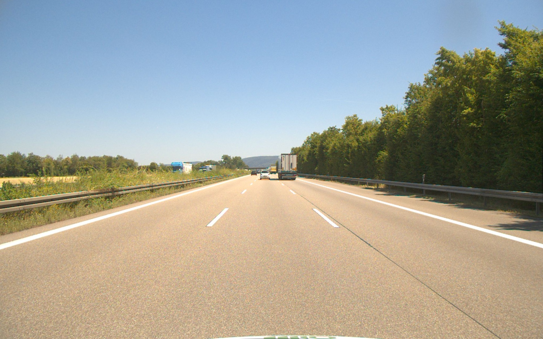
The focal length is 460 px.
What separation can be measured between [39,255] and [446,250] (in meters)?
7.63

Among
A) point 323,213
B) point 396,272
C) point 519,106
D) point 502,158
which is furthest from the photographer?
point 502,158

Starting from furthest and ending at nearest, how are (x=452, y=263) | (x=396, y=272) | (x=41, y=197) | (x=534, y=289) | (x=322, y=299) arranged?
1. (x=41, y=197)
2. (x=452, y=263)
3. (x=396, y=272)
4. (x=534, y=289)
5. (x=322, y=299)

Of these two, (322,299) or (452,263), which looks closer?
(322,299)

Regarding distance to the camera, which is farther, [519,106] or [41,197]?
[519,106]

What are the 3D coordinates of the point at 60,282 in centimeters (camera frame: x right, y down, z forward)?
(-295, 151, 624)

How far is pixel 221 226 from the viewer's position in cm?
1237

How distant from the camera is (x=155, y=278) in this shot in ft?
21.1

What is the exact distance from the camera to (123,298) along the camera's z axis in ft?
17.9

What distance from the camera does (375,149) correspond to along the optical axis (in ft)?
164

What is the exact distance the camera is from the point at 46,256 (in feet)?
26.4

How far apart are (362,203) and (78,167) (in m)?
13.1

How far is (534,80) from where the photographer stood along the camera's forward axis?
1931cm

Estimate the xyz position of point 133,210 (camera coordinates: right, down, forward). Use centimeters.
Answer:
(-537, 158, 1726)

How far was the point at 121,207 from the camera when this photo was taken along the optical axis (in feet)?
60.8

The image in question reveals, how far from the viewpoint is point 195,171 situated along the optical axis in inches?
1805

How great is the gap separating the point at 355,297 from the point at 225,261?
2.80 metres

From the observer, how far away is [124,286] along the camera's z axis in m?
6.01

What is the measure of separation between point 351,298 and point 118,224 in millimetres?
9122

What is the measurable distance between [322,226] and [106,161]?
15.0 meters

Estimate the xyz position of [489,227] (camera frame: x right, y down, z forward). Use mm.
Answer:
(5750, 1571, 12294)

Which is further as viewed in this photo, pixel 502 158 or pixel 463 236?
pixel 502 158

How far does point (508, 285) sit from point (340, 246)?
3.64 m
